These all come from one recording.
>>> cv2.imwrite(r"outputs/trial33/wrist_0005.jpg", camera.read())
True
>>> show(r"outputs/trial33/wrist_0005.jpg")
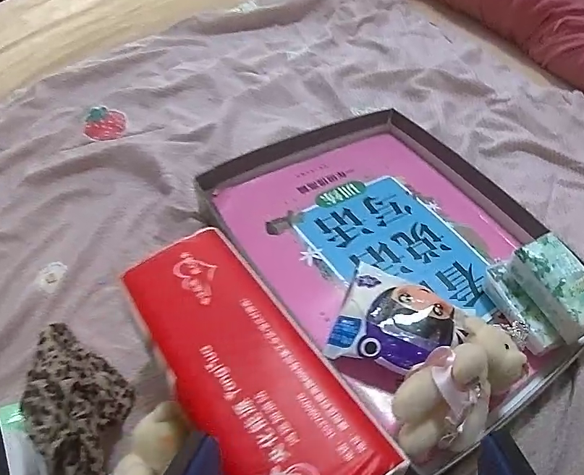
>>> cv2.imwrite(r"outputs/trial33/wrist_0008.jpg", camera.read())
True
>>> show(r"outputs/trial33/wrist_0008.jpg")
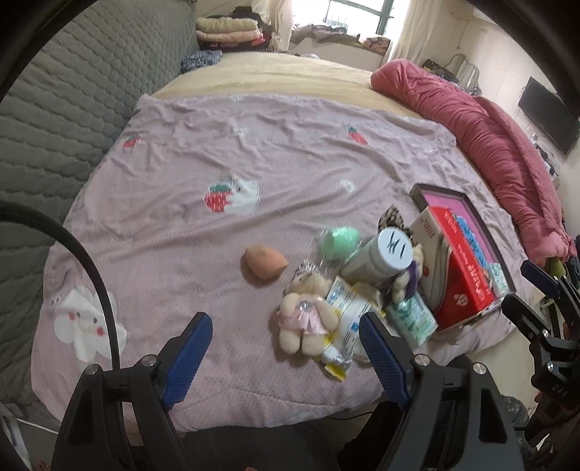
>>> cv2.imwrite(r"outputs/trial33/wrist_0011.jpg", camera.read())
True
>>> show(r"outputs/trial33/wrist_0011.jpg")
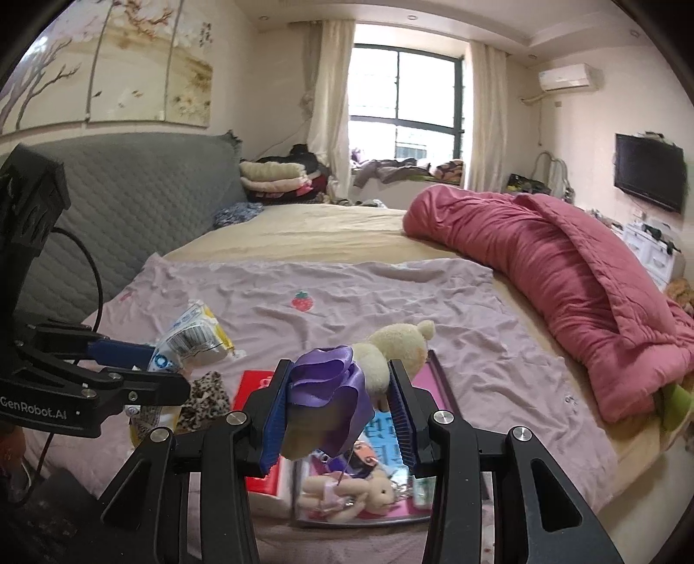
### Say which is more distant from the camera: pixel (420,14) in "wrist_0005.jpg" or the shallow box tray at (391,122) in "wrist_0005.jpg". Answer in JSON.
{"result": "pixel (420,14) in \"wrist_0005.jpg\""}

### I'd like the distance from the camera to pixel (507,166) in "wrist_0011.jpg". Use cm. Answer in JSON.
{"result_cm": 258.2}

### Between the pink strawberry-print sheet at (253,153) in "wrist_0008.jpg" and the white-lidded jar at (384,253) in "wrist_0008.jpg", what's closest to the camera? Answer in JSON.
{"result": "white-lidded jar"}

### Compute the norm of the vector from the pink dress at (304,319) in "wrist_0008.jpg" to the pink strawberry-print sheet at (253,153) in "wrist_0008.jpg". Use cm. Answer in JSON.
{"result_cm": 34.6}

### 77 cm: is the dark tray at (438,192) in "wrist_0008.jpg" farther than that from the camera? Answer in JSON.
{"result": false}

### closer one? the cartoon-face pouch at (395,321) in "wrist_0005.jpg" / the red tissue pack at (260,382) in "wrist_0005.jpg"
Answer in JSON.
{"result": "red tissue pack"}

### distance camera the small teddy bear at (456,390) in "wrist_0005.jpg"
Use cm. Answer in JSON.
{"result_cm": 21.6}

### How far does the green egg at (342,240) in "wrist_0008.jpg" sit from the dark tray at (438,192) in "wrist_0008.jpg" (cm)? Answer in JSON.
{"result_cm": 35.6}

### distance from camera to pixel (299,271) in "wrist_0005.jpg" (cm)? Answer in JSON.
{"result_cm": 34.4}

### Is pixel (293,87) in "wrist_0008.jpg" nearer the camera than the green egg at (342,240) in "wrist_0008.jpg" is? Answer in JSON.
{"result": false}

